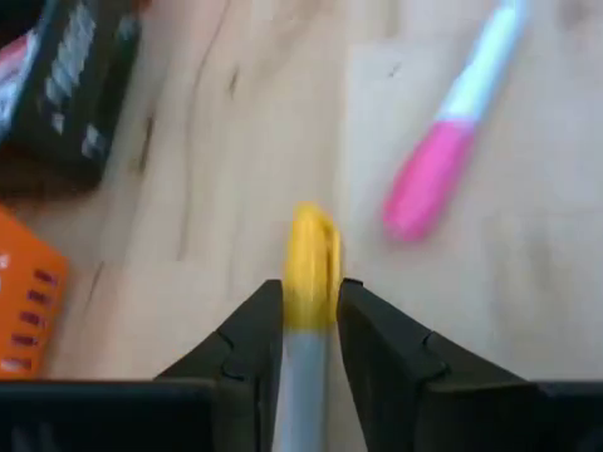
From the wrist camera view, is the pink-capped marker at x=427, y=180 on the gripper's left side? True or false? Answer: false
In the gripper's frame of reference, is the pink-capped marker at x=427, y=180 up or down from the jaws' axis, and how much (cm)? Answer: Go 2.9 cm up.
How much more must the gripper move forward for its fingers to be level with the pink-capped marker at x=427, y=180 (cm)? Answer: Close to 1.7 cm.
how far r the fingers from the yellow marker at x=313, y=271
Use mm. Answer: The yellow marker at x=313, y=271 is 8 mm away.
